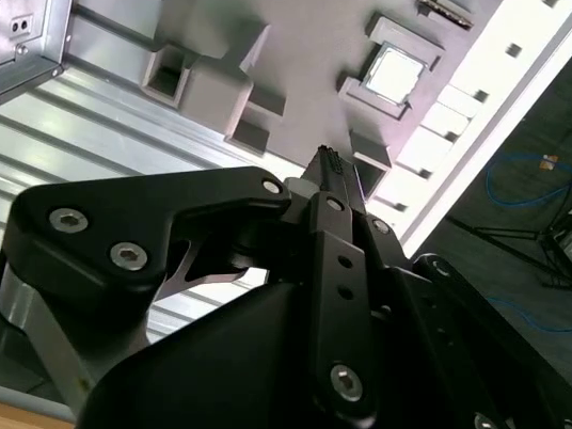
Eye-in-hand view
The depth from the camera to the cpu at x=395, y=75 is 31.0 centimetres.
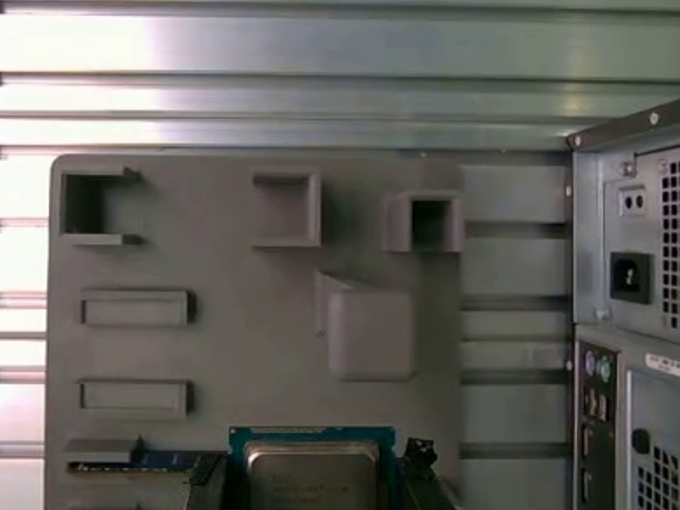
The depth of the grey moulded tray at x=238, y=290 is 36.4 centimetres.
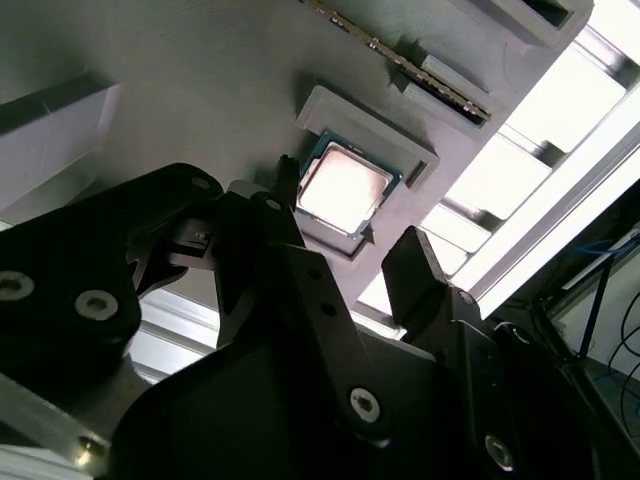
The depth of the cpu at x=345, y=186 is 16.4 centimetres.
